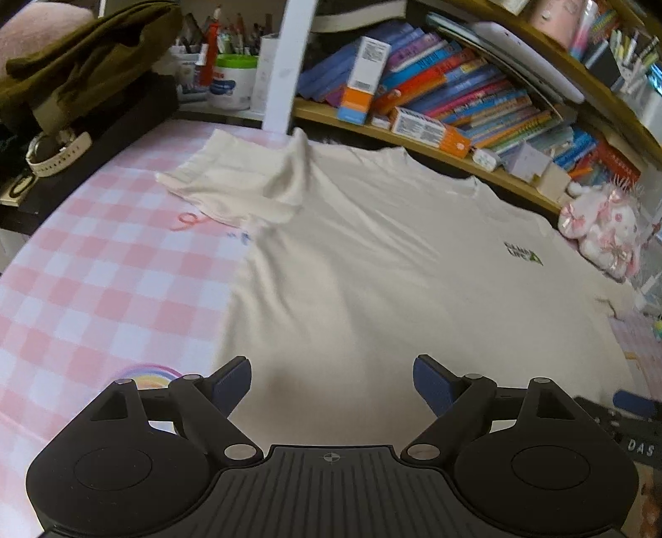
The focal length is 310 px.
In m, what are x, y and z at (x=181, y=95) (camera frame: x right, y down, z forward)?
(-0.278, -0.328, 0.474)

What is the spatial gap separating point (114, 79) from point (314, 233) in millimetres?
294

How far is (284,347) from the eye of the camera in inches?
7.77

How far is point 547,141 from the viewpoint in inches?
19.32

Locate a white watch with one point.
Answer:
(56, 153)

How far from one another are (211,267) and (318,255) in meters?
0.090

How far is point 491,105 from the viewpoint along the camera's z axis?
463mm

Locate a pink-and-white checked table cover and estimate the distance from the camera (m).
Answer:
(94, 281), 0.191 m

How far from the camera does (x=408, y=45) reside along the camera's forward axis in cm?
41.5

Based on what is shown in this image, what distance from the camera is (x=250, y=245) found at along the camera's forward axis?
252mm

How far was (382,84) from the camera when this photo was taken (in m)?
0.463

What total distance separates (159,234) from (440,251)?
0.914ft

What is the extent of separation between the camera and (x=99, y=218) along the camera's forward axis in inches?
9.33

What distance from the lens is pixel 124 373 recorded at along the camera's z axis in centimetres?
15.4

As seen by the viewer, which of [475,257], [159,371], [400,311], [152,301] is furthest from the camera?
[475,257]

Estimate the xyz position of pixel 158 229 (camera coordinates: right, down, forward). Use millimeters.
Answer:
(-152, -37, 246)

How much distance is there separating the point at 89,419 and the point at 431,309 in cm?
24.8

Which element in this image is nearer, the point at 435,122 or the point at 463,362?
the point at 463,362

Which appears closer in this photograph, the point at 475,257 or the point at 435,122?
the point at 475,257
